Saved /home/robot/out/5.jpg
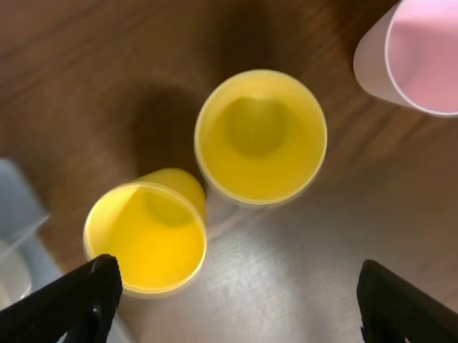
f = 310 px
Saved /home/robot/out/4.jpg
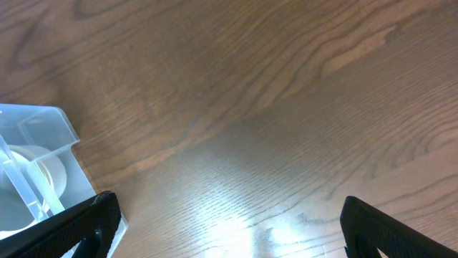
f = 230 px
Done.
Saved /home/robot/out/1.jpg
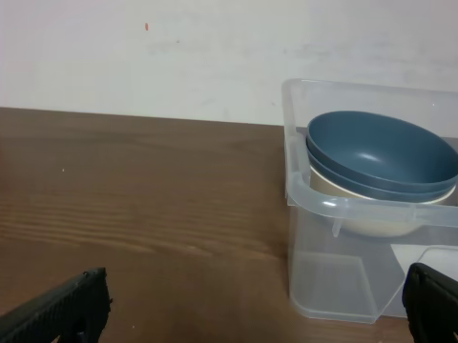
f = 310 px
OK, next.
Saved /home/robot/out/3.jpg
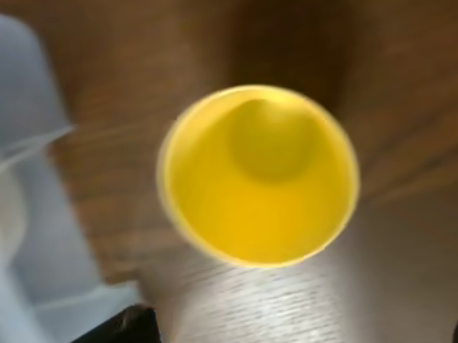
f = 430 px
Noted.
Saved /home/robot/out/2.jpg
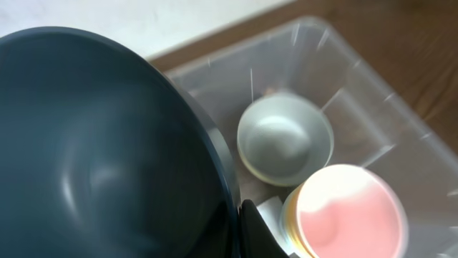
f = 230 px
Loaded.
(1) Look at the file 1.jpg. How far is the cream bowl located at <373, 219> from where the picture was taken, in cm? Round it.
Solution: 18 centimeters
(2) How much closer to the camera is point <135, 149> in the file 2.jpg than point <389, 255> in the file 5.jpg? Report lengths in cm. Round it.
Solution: 13 centimeters
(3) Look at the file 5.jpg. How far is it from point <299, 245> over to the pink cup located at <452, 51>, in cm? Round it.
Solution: 19 centimeters
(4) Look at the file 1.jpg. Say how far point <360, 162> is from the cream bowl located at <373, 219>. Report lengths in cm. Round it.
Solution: 24 centimeters
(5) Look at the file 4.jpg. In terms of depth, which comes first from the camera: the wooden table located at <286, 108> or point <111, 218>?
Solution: Point <111, 218>
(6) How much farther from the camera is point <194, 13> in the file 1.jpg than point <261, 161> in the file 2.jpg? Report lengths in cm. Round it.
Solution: 19 centimeters
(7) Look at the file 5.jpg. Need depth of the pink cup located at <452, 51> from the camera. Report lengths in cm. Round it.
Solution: 20 centimeters
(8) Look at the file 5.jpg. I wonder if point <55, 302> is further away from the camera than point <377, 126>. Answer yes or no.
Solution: No
